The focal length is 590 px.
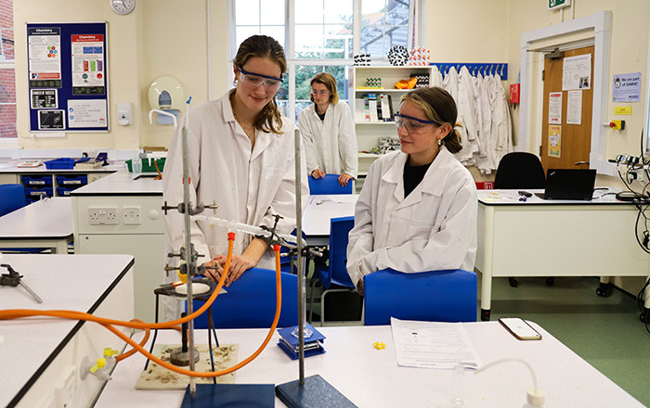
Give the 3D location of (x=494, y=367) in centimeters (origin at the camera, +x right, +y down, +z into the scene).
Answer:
(42, 41, 146)

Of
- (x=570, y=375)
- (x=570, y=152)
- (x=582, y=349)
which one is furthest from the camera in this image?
(x=570, y=152)

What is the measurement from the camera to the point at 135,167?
4.17 meters

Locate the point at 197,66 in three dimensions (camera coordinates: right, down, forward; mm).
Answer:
(-1382, -1493, 6375)

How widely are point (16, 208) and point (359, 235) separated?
2.57 m

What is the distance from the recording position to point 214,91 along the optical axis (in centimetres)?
642

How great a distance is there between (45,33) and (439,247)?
5511mm

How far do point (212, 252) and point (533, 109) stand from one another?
4580mm

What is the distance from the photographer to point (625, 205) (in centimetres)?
362

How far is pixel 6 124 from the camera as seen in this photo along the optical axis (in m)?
6.51

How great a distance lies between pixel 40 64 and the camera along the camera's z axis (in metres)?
6.14

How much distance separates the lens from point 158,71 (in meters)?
6.37

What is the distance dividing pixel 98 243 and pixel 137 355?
2.00 metres

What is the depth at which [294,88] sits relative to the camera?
6.65 meters

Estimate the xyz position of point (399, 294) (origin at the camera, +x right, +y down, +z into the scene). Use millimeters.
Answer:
(239, 289, 1883)

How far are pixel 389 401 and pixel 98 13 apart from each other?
19.4 feet

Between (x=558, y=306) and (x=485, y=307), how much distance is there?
28.3 inches

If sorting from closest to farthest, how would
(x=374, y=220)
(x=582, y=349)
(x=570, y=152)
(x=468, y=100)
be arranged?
1. (x=374, y=220)
2. (x=582, y=349)
3. (x=570, y=152)
4. (x=468, y=100)

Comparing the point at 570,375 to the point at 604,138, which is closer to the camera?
the point at 570,375

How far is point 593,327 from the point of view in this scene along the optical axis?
11.9 ft

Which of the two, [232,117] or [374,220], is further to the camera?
[374,220]

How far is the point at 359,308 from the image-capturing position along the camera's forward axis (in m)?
3.76

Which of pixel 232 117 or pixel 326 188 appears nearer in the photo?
pixel 232 117
